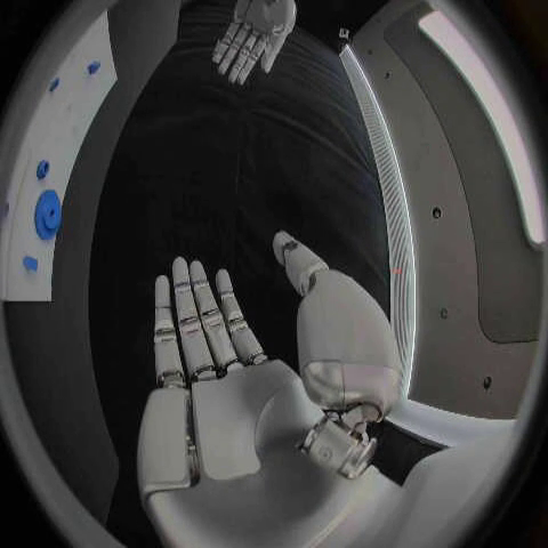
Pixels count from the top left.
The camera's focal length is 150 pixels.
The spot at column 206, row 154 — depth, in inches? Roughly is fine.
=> 24
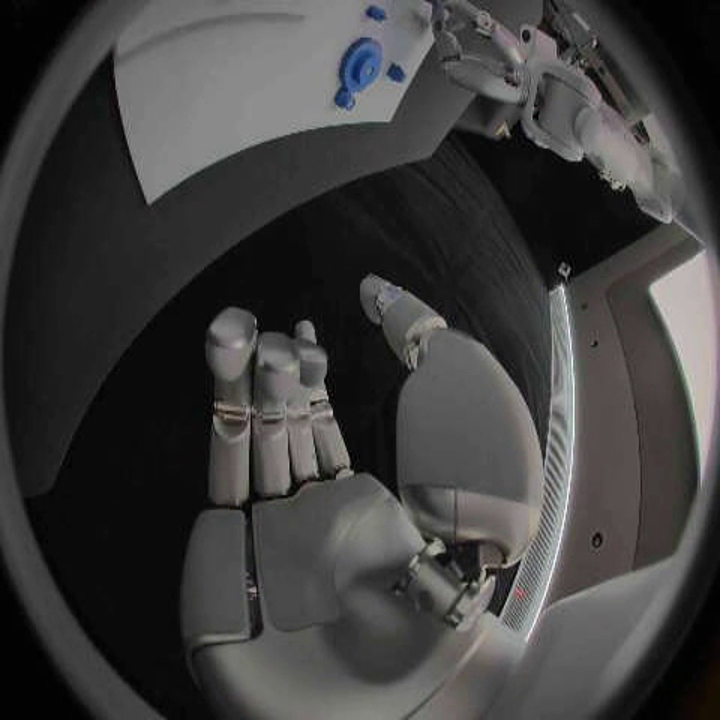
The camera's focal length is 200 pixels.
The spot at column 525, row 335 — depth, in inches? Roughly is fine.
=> 51
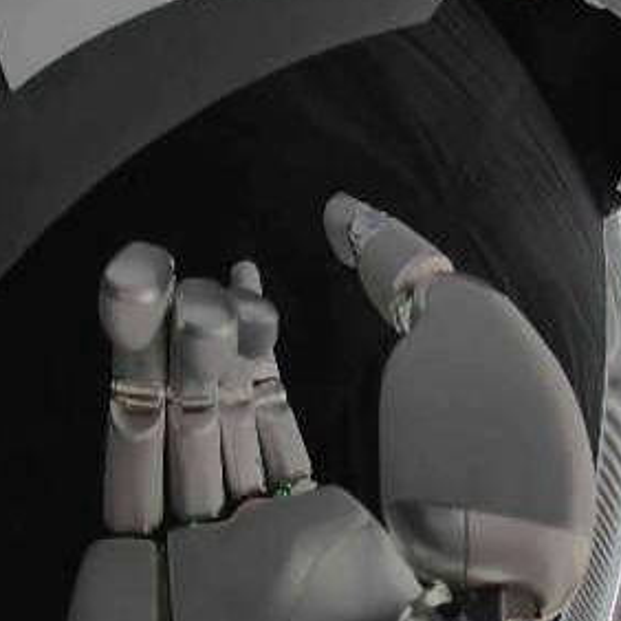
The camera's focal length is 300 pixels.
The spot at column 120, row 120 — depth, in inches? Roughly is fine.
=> 8
